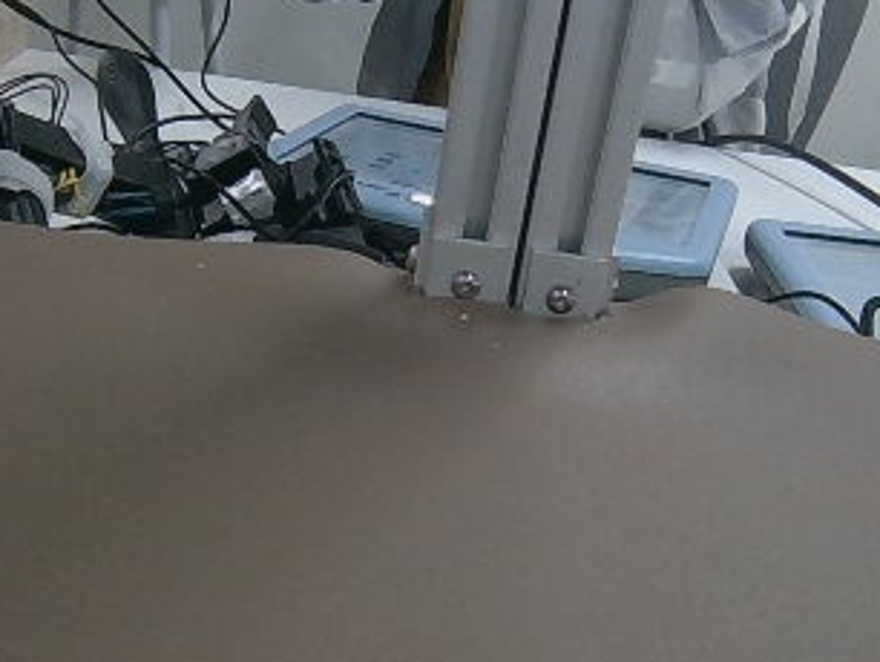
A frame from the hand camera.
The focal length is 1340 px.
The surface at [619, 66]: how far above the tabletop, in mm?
88 mm.
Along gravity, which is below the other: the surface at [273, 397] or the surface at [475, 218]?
The surface at [273, 397].
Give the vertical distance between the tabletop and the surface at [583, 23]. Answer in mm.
100 mm.
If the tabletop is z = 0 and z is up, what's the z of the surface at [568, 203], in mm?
41 mm.
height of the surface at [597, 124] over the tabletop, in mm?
68 mm.
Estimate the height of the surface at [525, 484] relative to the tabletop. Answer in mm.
0 mm.
